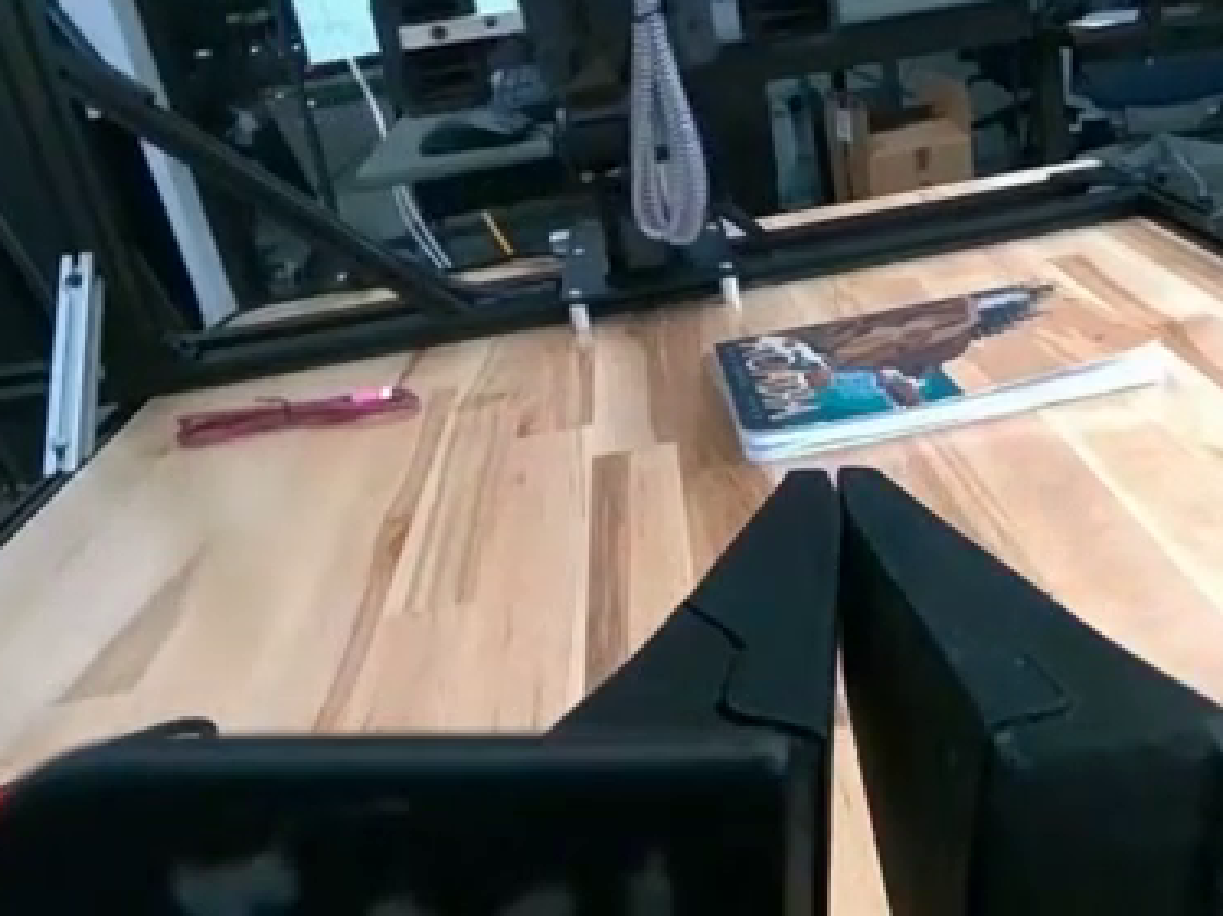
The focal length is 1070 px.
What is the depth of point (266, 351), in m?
0.735
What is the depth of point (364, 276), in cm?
72.7
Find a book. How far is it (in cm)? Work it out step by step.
Location: (1008, 348)
Opposite edges: (731, 406), (1119, 327)
Size in the image = sqrt((1119 - 731)**2 + (406 - 327)**2) = 396 px
Actual size ~ 21.7 cm
Distance = focal length * actual size / size in the image = 1070 * 21.7 / 396 = 58.6 cm
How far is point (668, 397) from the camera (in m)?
0.599
